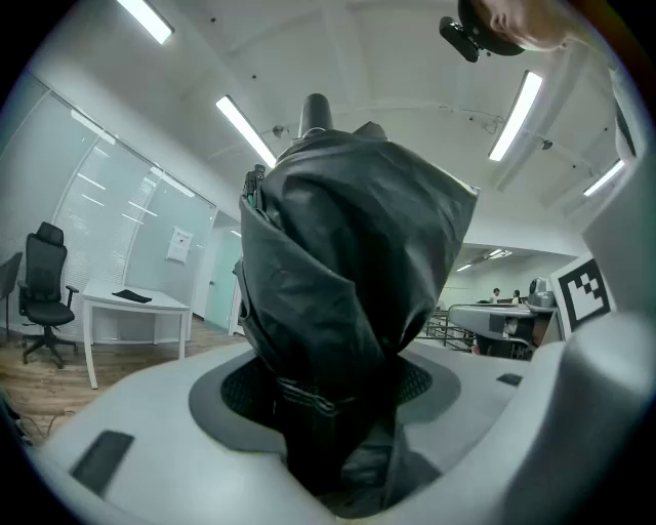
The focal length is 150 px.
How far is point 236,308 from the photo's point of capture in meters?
3.160

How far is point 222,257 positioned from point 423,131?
4.974m

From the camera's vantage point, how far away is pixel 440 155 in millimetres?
2316

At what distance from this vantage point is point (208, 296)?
330.1 cm

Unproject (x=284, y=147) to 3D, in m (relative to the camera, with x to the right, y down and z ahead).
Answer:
(-0.872, -2.316, 2.634)

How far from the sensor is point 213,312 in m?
3.189

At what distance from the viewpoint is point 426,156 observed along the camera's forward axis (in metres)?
2.443

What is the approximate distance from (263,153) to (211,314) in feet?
12.165

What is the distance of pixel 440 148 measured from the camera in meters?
2.175

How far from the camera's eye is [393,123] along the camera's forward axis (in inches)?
79.33

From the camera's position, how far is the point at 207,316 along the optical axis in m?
3.212

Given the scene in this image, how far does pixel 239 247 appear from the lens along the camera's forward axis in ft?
10.720

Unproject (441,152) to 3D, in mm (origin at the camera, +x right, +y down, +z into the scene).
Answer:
(2219, -2156, 2247)

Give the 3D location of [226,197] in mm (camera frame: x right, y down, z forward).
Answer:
(-2139, -1363, 2774)
